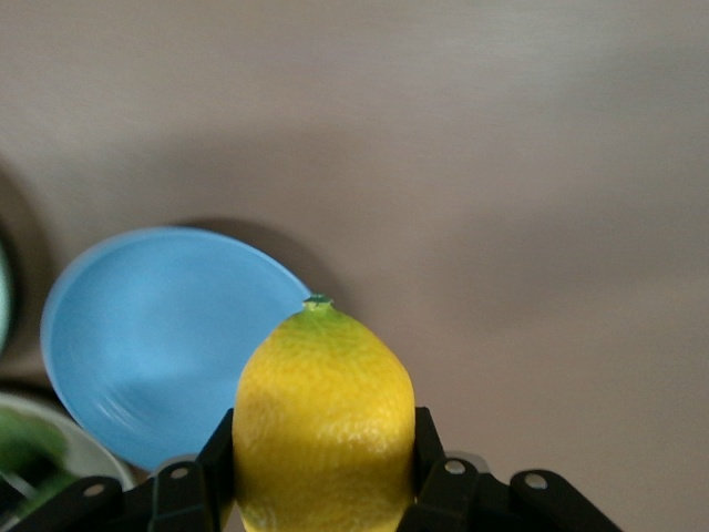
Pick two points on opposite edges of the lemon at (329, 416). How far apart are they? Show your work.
Real size ≈ 5.6 cm
Edge pixels: (233, 416), (414, 416)
Size in pixels = 414 - 233 = 181 px
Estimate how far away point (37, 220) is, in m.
0.288
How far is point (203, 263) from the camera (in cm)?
28.8
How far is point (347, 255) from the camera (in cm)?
29.9
